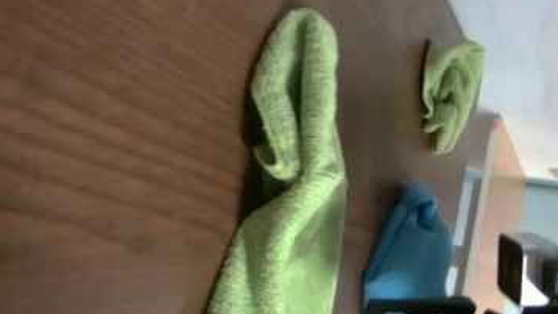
Estimate how far from the lens the point at [524, 125] is. Reply in plain English. Answer: Maybe 1434 mm.
Estimate how far from the lens the point at [7, 122] is. Reply in plain English. Answer: Maybe 191 mm.
Estimate how far from the lens the point at [194, 246] is. Reply in plain English. Answer: Maybe 299 mm.
Estimate how far from the lens the point at [300, 64] is. Reply in plain English. Answer: Maybe 345 mm.
